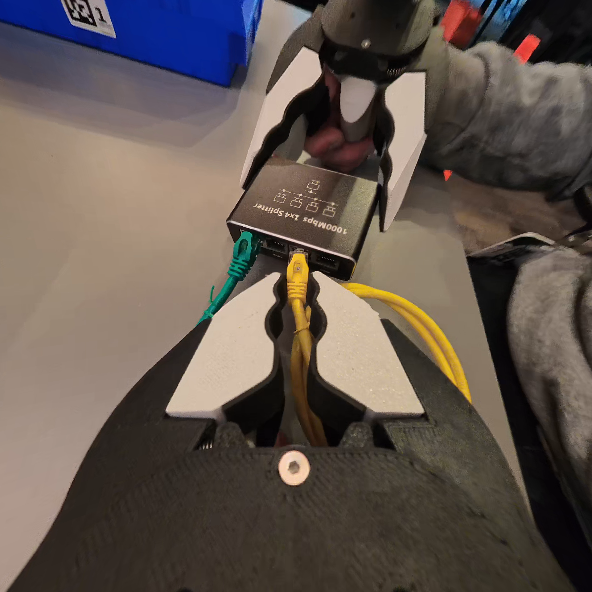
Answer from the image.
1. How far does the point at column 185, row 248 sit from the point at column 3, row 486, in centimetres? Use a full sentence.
In the real scene, the point at column 3, row 486 and the point at column 185, row 248 are separated by 14.9 centimetres, point to point.
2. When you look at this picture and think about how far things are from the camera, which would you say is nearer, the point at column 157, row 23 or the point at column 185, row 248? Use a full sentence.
In the comparison between the point at column 157, row 23 and the point at column 185, row 248, the closer to the camera is the point at column 185, row 248.
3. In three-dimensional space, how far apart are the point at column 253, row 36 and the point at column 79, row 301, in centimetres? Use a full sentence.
The point at column 79, row 301 lies at a distance from the point at column 253, row 36 of about 35.6 centimetres.
